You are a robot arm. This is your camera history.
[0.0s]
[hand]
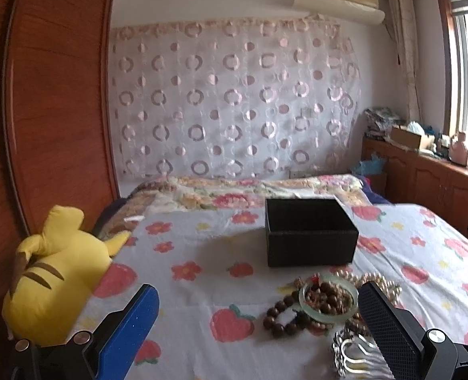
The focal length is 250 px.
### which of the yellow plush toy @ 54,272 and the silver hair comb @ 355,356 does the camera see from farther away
The yellow plush toy

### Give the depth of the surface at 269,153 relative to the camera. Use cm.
223.0 cm

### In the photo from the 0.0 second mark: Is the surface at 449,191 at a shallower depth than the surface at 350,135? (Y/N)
Y

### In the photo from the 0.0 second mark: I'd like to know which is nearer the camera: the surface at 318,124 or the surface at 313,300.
The surface at 313,300

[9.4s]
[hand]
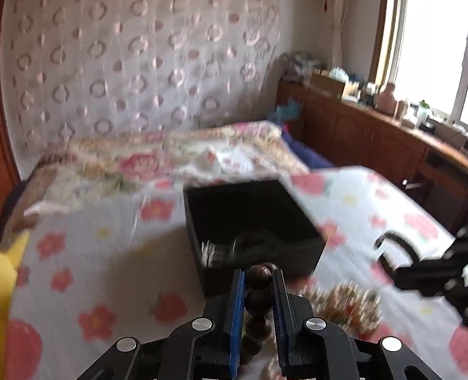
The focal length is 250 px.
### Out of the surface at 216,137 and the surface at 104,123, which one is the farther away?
The surface at 104,123

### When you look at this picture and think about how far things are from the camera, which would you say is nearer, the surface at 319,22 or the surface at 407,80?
The surface at 407,80

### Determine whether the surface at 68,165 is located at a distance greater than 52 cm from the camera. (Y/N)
Y

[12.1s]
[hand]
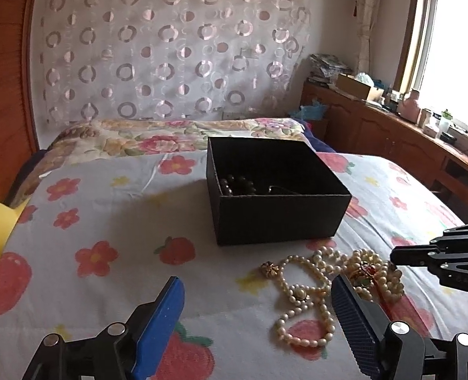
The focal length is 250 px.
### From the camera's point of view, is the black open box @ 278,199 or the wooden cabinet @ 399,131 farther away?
The wooden cabinet

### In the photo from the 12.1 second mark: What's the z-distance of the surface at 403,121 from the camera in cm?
130.2 cm

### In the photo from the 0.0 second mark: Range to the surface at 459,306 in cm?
19.6 cm

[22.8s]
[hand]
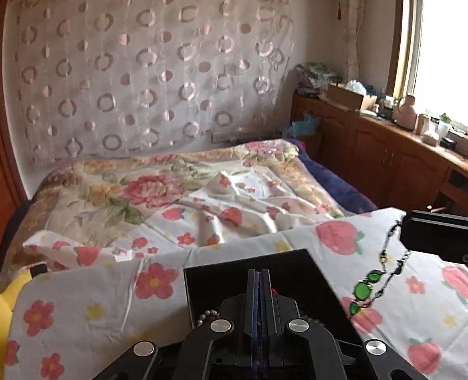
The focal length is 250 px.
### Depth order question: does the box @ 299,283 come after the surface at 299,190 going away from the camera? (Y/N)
N

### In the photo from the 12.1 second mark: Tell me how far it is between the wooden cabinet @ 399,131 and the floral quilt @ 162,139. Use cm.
137.4 cm

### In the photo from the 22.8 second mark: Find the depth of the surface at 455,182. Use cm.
91.0 cm

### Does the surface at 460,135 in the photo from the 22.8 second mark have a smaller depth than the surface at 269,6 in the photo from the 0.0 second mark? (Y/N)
Y

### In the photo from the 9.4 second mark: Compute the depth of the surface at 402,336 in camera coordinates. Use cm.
18.1 cm

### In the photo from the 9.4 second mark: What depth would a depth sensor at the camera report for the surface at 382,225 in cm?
34.2 cm

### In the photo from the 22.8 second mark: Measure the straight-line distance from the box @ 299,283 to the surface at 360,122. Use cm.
155.8 cm

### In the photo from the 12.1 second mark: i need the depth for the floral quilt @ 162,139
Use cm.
112.2 cm

